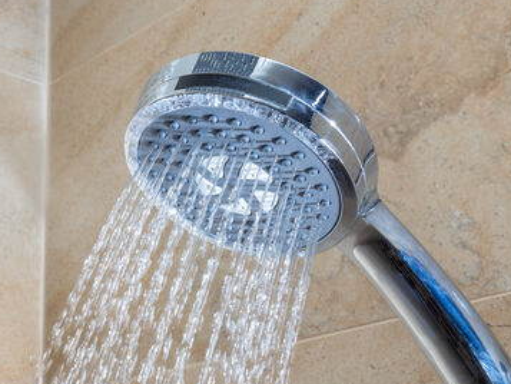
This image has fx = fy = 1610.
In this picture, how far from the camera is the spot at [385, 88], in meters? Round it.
approx. 0.94 m
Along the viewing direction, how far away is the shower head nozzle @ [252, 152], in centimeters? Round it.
approx. 67 cm
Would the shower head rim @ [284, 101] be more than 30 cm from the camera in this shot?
yep
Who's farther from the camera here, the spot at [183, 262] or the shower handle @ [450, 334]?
the spot at [183, 262]
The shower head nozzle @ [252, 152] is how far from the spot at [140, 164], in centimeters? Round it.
approx. 5 cm
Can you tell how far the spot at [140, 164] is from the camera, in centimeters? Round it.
approx. 69 cm
